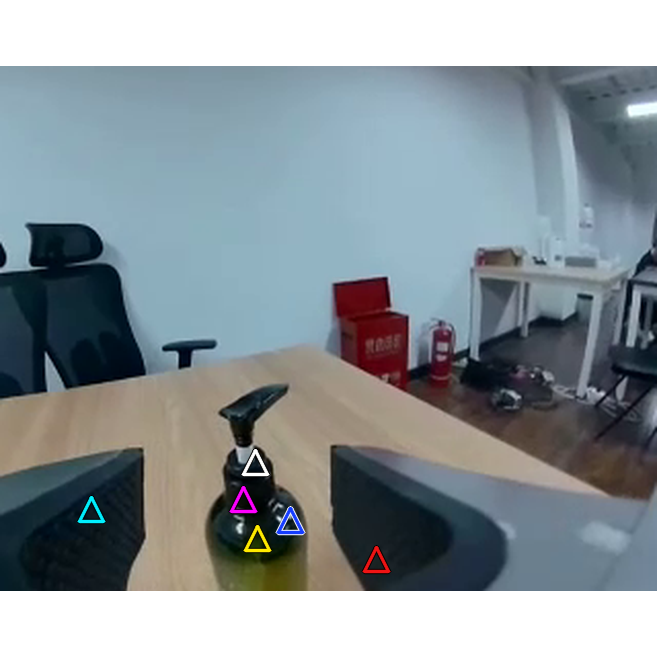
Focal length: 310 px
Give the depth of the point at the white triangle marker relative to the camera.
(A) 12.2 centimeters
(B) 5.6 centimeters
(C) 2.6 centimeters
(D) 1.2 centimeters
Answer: A
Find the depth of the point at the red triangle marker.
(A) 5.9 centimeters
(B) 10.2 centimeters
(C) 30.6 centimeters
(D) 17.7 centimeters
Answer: A
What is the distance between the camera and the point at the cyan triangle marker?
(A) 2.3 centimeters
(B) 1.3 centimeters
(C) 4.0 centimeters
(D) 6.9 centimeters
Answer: C
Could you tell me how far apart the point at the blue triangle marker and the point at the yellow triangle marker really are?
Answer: 1.6 centimeters
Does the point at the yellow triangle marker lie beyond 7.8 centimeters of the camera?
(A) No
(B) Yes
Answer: B
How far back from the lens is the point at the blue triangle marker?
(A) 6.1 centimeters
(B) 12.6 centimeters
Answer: B
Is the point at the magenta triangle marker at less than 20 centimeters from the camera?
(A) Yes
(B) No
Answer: A
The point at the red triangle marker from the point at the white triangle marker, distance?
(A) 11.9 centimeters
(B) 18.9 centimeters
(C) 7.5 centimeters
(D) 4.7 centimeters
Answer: C
